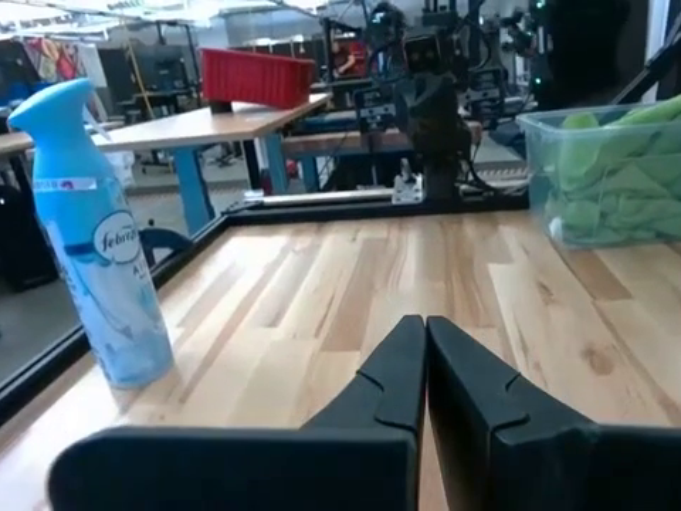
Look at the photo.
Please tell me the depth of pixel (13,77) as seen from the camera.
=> 422.9 cm.
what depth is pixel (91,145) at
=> 36.1 cm.
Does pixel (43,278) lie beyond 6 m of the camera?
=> Nope.
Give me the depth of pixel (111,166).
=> 37.2 cm.
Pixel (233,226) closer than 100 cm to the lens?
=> Yep.
